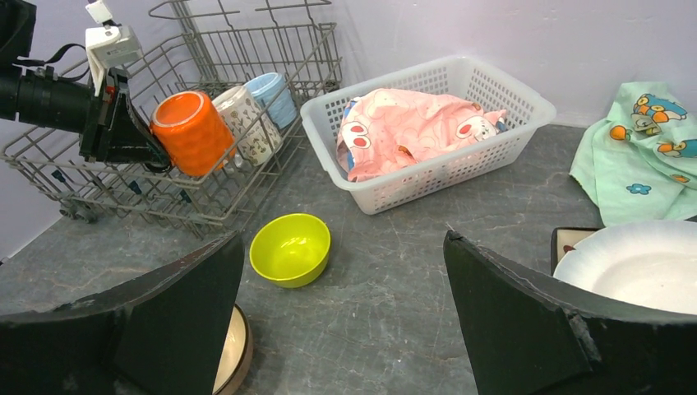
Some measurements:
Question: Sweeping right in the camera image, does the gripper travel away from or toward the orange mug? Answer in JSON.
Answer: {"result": "away from"}

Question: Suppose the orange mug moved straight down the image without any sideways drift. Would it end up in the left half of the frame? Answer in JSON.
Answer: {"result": "yes"}

